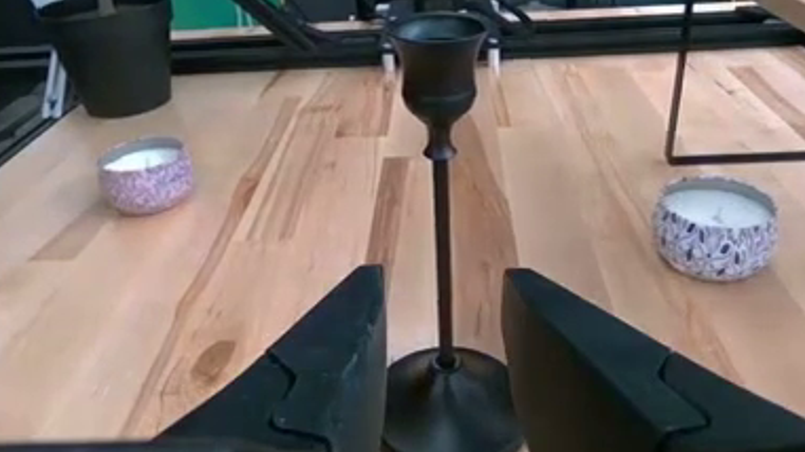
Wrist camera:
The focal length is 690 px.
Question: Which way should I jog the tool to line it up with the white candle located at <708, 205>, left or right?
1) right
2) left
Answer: 1

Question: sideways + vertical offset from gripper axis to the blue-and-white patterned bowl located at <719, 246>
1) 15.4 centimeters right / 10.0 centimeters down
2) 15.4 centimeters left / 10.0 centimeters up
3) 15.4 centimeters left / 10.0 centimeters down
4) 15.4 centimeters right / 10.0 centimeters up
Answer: 1

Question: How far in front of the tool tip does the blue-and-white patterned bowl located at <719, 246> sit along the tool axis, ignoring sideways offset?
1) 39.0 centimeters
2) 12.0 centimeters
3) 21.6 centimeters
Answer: 3

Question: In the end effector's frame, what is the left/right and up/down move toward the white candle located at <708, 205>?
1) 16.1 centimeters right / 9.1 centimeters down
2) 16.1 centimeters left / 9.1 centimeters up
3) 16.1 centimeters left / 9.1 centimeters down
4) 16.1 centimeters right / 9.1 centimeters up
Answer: 1

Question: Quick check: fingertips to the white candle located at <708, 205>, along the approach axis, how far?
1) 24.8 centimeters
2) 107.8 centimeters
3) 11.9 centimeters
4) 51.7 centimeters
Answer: 1

